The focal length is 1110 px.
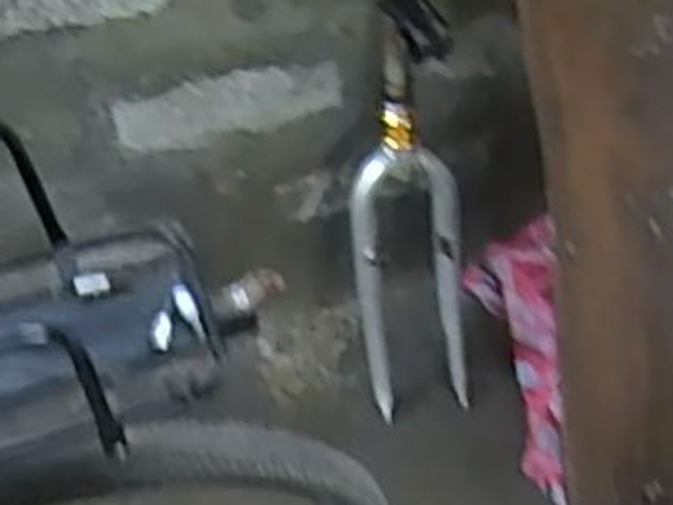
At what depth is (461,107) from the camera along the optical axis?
4.759ft

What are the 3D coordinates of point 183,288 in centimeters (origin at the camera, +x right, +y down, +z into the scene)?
(-9.7, 2.3, 70.9)

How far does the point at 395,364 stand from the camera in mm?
1534

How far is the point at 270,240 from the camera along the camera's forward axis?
149.3cm

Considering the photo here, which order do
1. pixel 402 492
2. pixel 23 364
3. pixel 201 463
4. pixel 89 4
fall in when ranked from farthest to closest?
pixel 402 492 → pixel 89 4 → pixel 201 463 → pixel 23 364

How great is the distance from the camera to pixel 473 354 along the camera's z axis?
1571 mm

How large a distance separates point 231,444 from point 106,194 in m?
0.530

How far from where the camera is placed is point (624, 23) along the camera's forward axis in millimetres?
1151

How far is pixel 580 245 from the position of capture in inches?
47.65

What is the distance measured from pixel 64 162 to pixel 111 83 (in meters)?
0.129

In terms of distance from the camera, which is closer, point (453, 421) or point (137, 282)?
point (137, 282)

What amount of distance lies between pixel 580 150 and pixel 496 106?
0.333 metres

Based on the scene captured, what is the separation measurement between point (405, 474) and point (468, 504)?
8.9cm

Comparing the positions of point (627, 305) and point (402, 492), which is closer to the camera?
point (627, 305)

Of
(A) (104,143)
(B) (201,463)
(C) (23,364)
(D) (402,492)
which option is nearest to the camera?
(C) (23,364)

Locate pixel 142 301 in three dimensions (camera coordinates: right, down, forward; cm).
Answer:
(-12.2, 3.1, 70.1)

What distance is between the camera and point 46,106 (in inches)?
47.00

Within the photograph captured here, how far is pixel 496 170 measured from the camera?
1.547m

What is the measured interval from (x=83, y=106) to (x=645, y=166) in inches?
24.42

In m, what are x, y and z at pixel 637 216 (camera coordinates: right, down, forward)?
(0.336, -0.040, 1.233)

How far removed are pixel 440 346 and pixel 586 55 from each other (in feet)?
1.702

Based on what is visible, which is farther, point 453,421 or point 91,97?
point 453,421

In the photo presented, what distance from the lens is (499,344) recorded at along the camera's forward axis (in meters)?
1.586
